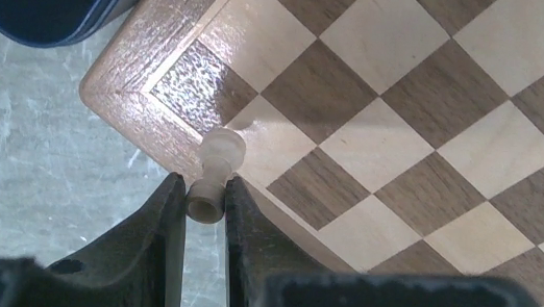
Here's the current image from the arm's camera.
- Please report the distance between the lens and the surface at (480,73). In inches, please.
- 6.1 in
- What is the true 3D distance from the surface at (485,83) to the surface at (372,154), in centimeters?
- 4.5 cm
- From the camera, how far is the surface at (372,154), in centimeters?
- 17.5 cm
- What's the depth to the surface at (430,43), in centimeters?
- 15.0 cm
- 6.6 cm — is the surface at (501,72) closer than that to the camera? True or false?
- false
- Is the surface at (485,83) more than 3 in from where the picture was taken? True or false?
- true
